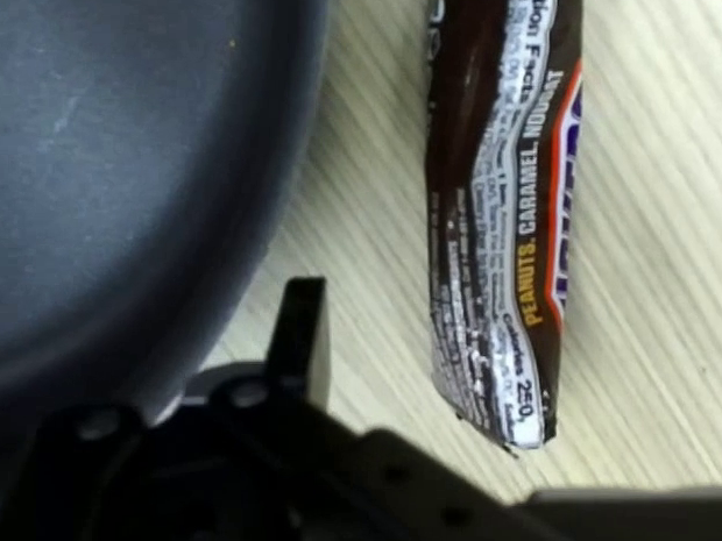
How far does the pan at (111, 58) lie from the point of view of this shot?
0.206 meters
Not the pixel distance, the real one: how far is the pan at (111, 58) from the brown bar at (503, 172)?
0.099 meters
Which one is closer to the lens, the point at (58, 40) or the point at (496, 70), in this image?
The point at (496, 70)
does the brown bar at (503, 172) sit further than 0.26 meters away from the lens
Yes or no?
No
